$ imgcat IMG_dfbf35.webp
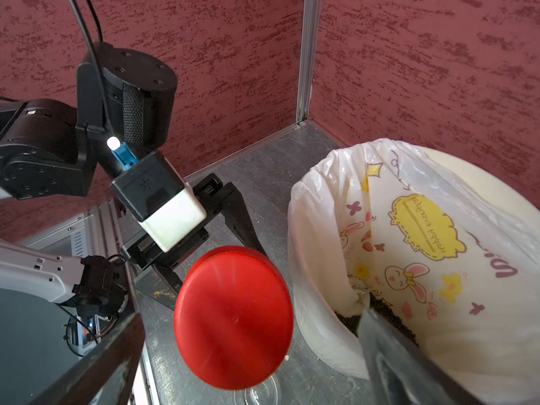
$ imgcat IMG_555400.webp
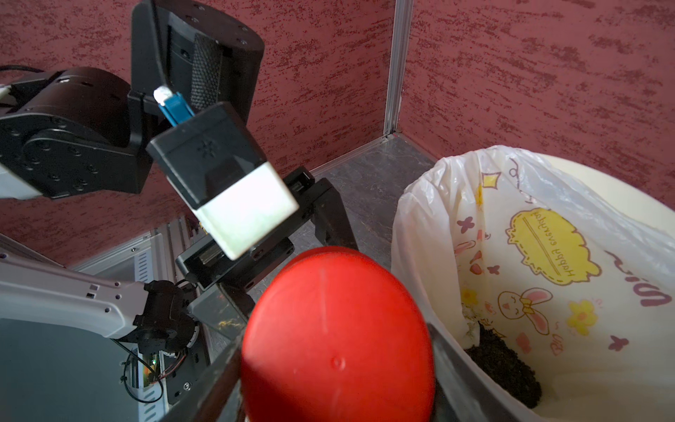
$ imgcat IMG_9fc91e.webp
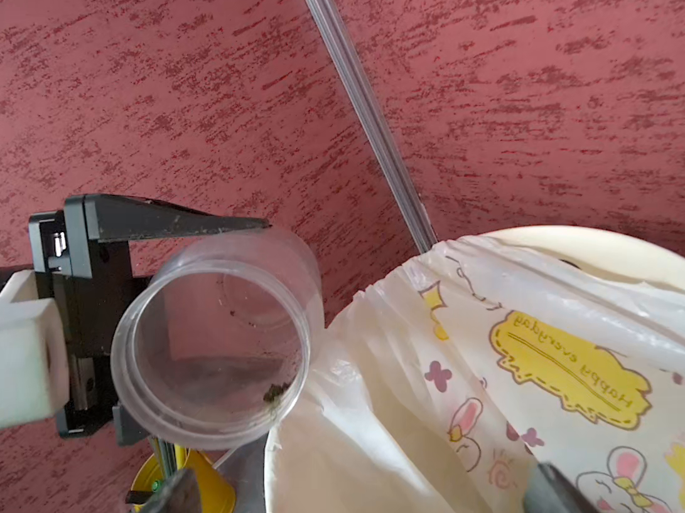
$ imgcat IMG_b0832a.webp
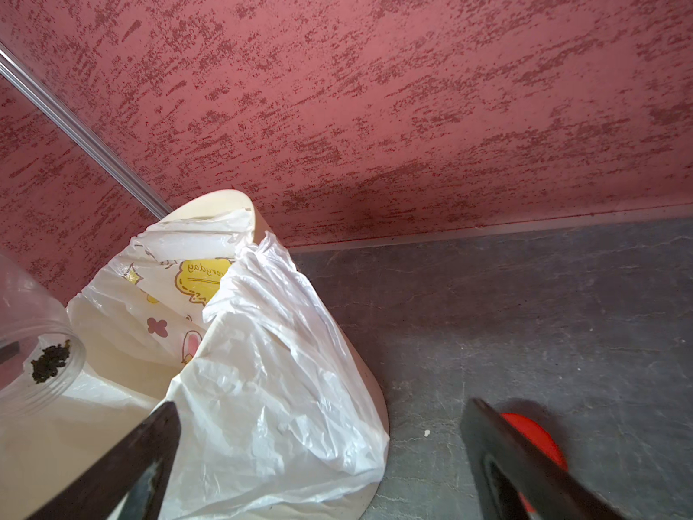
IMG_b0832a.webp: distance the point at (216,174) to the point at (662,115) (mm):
665
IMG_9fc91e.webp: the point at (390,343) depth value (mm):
332
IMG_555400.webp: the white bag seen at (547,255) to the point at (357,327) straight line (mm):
339
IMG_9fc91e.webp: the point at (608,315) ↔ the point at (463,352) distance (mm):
117
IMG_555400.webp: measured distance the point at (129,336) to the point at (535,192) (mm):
564
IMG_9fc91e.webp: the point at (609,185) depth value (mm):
496
